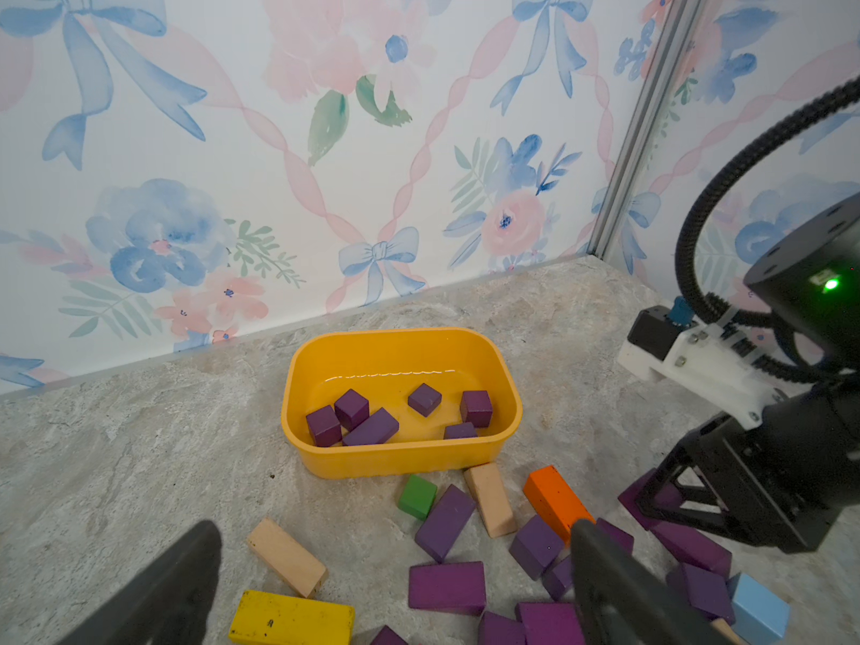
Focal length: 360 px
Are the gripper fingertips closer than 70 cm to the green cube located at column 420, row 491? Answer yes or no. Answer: Yes
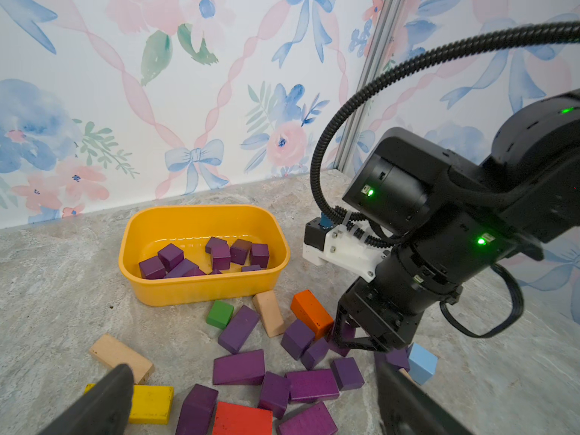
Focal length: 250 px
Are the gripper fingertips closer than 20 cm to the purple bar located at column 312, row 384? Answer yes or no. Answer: No
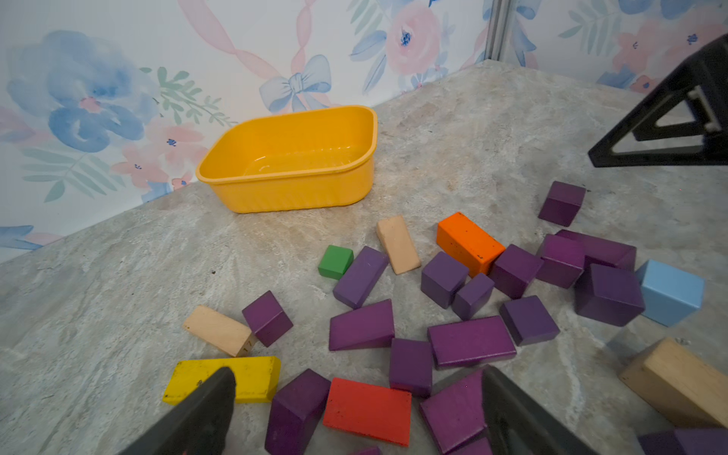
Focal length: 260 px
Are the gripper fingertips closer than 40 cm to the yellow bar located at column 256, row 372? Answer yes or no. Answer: Yes
